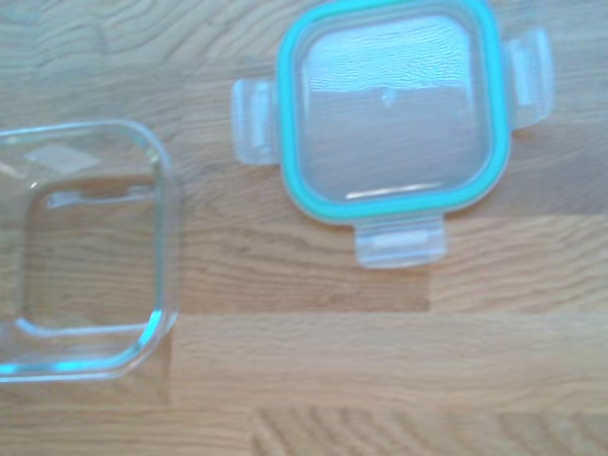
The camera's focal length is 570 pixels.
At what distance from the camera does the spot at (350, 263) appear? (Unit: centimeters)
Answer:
32.6 cm
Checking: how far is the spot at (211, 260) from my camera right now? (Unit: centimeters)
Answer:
33.8 cm
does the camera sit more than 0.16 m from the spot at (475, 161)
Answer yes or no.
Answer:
yes
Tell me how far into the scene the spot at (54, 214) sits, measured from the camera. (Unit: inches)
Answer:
14.0 in
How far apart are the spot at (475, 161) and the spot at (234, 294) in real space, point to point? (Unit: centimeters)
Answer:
15.8 cm
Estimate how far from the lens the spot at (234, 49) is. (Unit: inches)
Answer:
13.9 in
